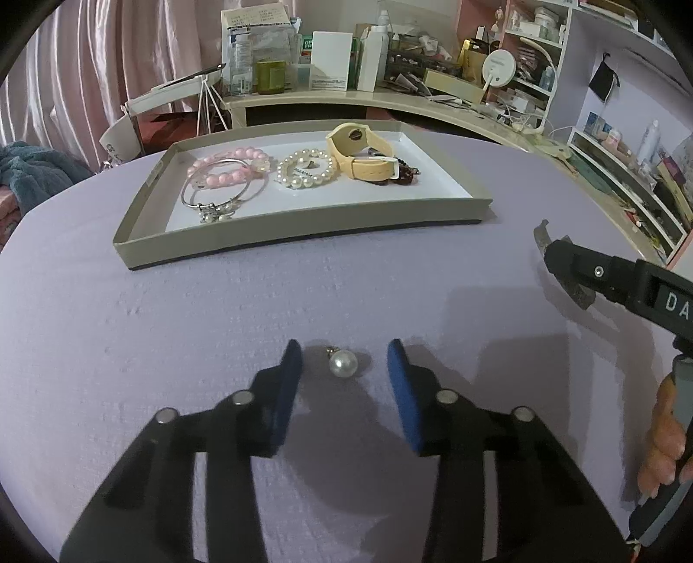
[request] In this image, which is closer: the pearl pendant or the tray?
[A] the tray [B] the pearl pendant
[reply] B
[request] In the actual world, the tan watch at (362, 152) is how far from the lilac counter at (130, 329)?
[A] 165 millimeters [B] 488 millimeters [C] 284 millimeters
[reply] C
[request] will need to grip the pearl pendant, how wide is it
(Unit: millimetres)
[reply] 14 millimeters
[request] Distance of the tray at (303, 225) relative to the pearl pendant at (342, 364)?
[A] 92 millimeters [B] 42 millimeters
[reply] A
